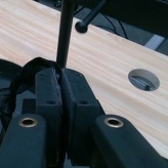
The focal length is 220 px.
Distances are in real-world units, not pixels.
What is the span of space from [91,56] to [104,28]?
1258mm

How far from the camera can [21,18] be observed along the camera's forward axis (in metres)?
0.452

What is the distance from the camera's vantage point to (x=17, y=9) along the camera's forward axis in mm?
474

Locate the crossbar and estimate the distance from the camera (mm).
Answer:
(131,3), 164 mm

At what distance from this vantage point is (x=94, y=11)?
0.509ft

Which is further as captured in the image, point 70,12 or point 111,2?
point 70,12

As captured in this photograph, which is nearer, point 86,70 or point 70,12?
point 70,12

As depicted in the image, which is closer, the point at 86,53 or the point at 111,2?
the point at 111,2

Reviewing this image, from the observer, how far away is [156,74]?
1.308 ft

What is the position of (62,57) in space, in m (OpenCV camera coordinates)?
(-0.024, -0.028, 0.235)

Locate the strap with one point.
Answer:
[21,84]

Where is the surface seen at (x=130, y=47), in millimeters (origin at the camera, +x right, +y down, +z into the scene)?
(84, -68, 439)

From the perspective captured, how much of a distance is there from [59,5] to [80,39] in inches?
53.16

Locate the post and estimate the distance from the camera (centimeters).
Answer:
(65, 34), 21.3 centimeters

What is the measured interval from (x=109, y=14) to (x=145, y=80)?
240 mm

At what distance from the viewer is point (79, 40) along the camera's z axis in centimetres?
43.1

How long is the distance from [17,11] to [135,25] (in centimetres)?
36.7

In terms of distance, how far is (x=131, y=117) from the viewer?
33.1 cm

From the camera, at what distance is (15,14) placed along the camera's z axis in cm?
46.1

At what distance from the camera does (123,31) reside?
5.282ft
